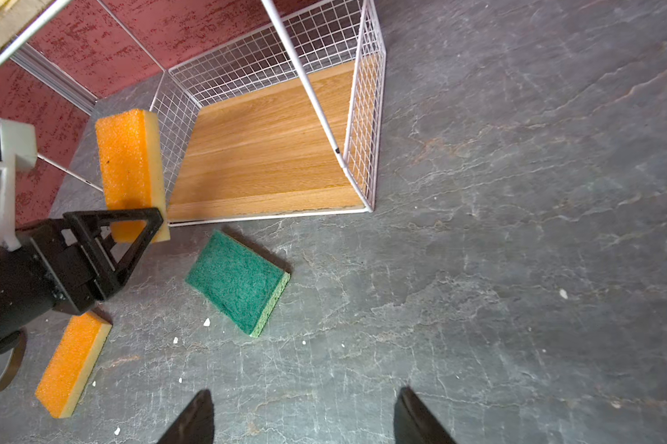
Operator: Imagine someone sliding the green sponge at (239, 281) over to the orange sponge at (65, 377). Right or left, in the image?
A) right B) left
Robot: B)
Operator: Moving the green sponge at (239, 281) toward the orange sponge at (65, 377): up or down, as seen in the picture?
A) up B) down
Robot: B)
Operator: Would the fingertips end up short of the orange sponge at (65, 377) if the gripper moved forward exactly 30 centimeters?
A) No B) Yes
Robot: A)
